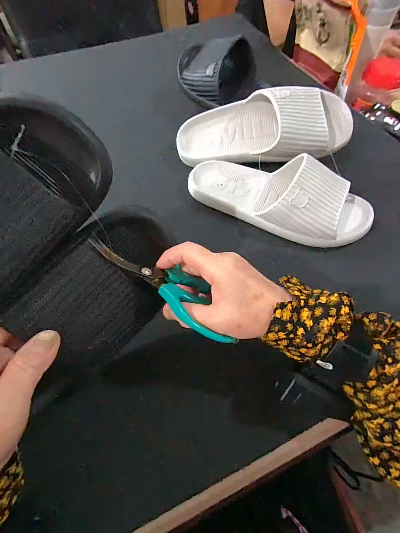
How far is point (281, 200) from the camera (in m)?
0.315
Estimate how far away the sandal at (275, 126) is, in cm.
37.4
